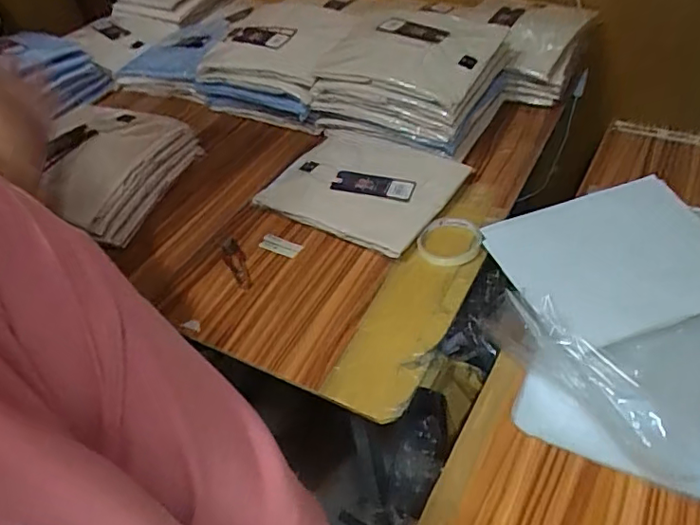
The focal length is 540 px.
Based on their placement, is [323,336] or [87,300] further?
[323,336]

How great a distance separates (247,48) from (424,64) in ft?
1.044

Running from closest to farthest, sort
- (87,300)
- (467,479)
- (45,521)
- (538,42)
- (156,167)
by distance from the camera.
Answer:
(45,521) → (87,300) → (467,479) → (156,167) → (538,42)

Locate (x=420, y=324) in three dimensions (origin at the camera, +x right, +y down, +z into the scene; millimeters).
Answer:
(83, 73, 635)

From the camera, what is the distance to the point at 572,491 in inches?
19.00

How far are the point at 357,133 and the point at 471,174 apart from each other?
0.212 m

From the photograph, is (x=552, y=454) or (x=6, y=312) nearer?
(x=6, y=312)

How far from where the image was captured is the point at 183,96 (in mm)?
1103

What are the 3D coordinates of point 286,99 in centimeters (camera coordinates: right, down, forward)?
(-10.7, -27.6, 91.8)

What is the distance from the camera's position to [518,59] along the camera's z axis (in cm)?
96.6

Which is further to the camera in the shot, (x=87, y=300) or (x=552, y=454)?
(x=552, y=454)

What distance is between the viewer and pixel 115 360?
0.224m

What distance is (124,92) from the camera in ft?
3.860

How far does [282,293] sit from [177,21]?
88.3cm

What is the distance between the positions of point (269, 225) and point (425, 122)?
280 mm

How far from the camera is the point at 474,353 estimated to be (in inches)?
30.10

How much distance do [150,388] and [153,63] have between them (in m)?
1.042

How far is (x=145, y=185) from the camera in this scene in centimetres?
83.5

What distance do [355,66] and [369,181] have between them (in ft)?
0.581

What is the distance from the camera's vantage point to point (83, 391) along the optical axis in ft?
0.681

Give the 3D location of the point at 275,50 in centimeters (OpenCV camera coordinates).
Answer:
(-12.6, -35.9, 91.9)

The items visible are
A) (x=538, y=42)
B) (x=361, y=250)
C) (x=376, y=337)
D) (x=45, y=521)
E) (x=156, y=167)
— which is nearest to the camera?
(x=45, y=521)

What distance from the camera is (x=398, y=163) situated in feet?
2.900
